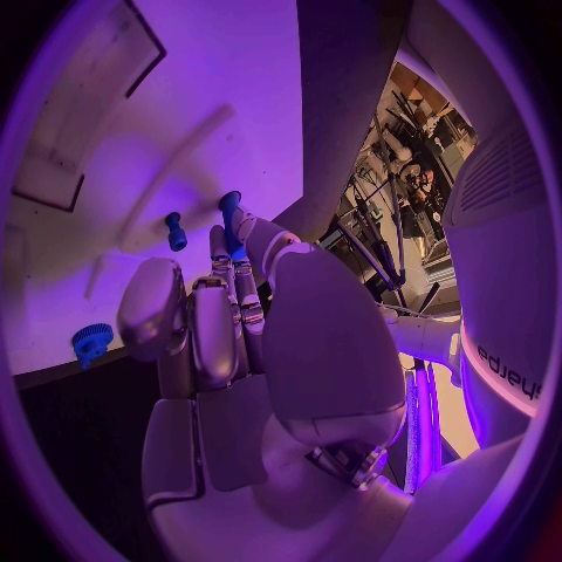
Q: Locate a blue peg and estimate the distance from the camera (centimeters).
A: (177, 230), 10 centimetres
